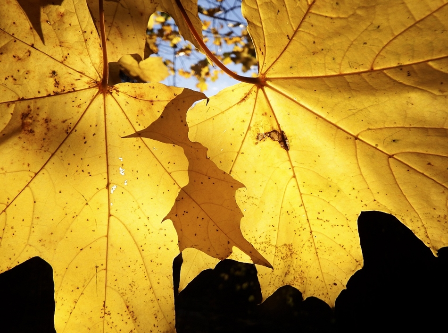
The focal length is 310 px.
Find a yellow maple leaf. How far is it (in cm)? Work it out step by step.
Pixel: (140, 69)
Edge pixels: (109, 70), (167, 69)
Span in the image = √((167 - 109)² + (70 - 69)²) = 58 px
Actual span ≈ 5.0 cm
Depth = focal length × actual span / span in the image = 310 × 5.0 / 58 = 26.7 cm
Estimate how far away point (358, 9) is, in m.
0.133
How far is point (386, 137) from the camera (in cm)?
15.8
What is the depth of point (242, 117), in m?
0.172
